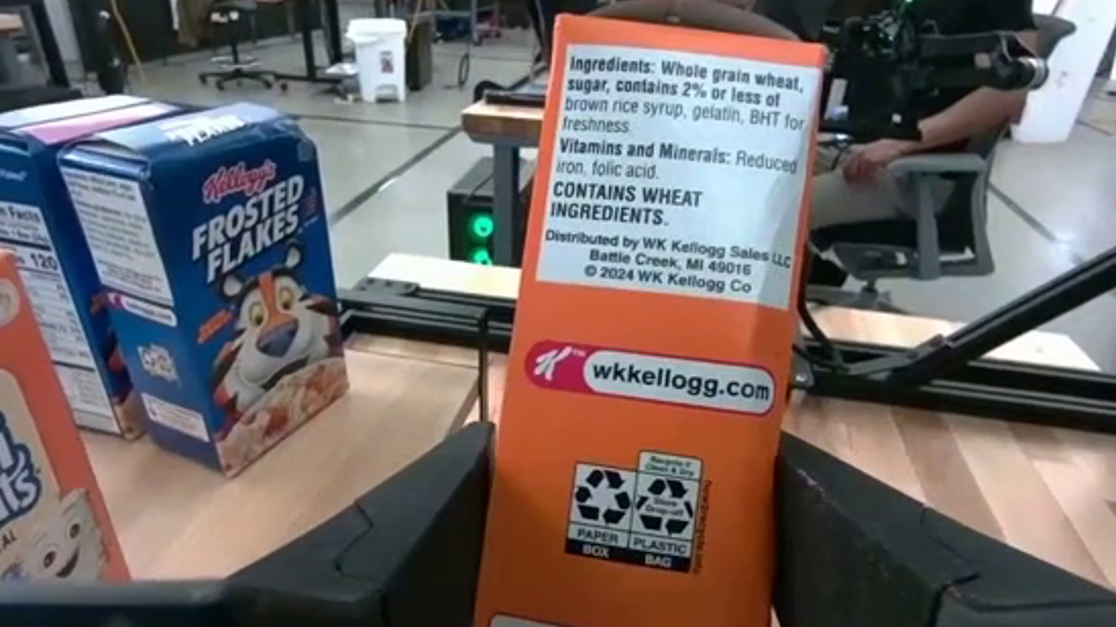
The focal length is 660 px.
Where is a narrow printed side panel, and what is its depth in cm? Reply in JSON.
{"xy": [532, 518], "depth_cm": 9.0}
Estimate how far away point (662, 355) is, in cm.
8.9
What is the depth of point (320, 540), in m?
0.07
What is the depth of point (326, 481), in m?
0.26
